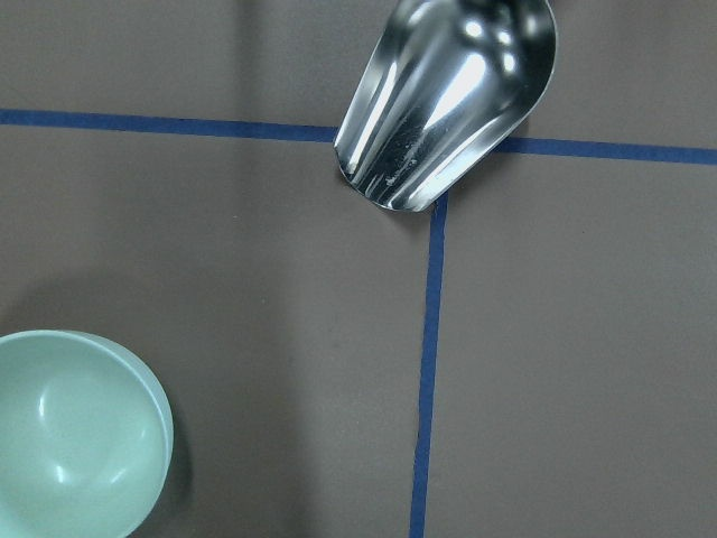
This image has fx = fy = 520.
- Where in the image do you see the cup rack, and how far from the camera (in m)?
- I don't see any cup rack in this image.
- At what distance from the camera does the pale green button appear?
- There isn't a pale green button in this view.
